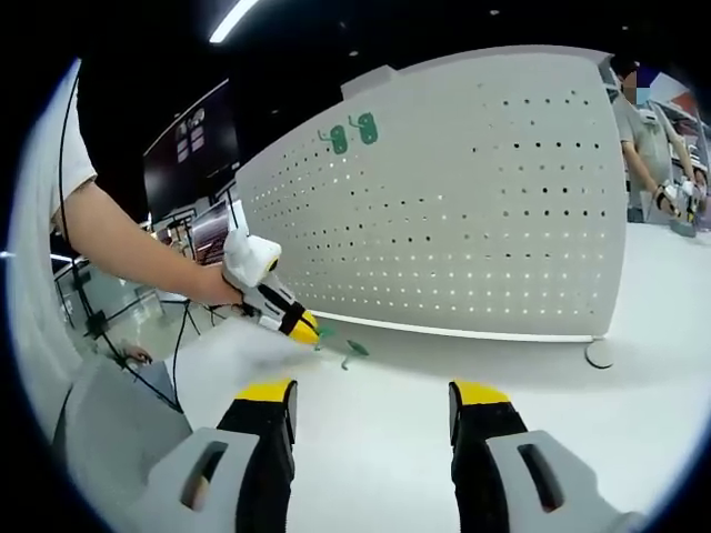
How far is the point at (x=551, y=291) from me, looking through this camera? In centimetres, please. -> 23.0
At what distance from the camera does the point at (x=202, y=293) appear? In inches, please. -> 11.0
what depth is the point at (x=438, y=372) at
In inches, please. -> 10.8
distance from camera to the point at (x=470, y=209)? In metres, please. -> 0.253
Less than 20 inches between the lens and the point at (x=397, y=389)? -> yes
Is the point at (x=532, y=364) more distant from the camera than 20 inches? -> no
